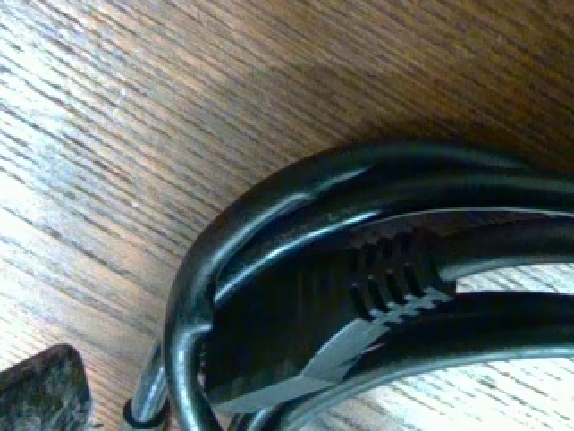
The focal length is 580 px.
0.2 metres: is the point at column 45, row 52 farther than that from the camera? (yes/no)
No.
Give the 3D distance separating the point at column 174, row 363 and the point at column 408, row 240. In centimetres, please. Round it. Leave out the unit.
4
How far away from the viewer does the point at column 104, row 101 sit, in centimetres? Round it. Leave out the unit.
10
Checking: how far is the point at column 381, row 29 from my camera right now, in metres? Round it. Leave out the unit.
0.08
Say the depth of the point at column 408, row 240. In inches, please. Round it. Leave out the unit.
3
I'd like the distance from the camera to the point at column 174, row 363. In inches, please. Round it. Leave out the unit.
4
